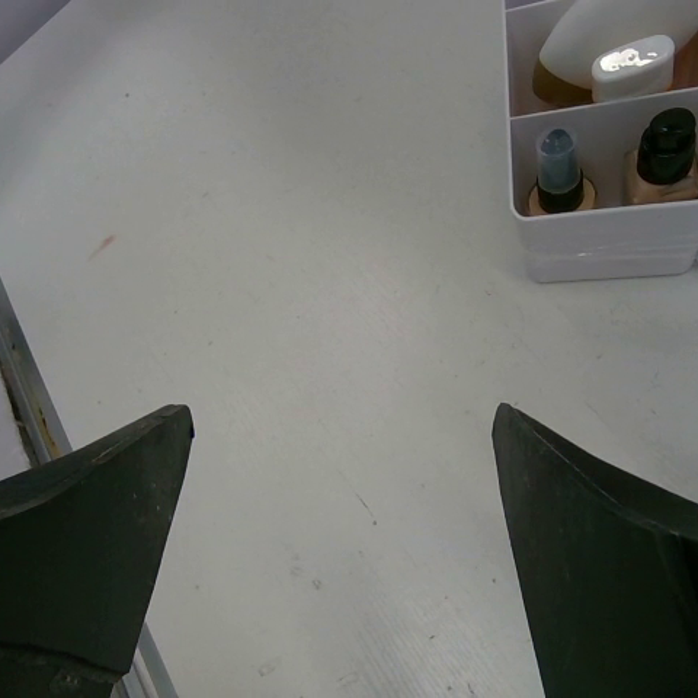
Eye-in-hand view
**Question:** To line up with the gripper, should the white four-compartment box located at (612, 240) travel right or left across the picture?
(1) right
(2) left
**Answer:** 2

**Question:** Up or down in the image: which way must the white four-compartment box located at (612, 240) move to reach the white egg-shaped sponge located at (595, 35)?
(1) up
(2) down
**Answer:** 1

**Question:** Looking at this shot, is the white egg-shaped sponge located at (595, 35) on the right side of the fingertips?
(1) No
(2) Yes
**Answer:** 2

